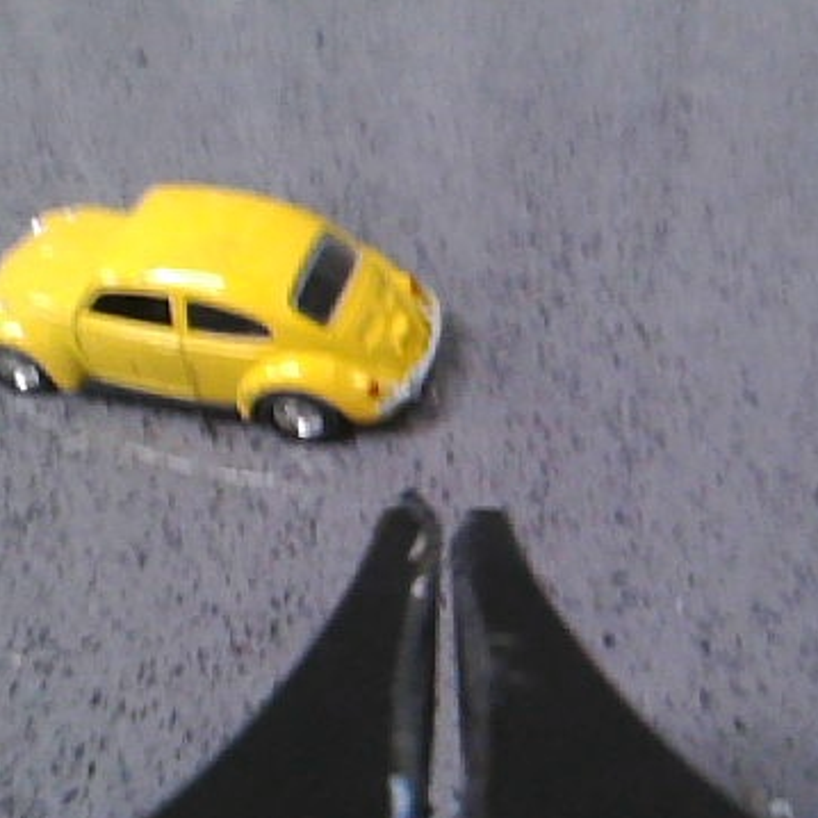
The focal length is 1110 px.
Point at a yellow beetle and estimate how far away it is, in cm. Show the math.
Pixel: (210, 295)
Endpoints: (188, 400), (223, 188)
Size in pixels = sqrt((223 - 188)^2 + (400 - 188)^2) = 215 px
Actual size ≈ 4.9 cm
Distance from the camera = focal length * actual size / size in pixels = 1110 * 4.9 / 215 = 25.3 cm
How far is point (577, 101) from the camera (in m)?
0.348
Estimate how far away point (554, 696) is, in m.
0.078
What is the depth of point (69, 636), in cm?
21.7
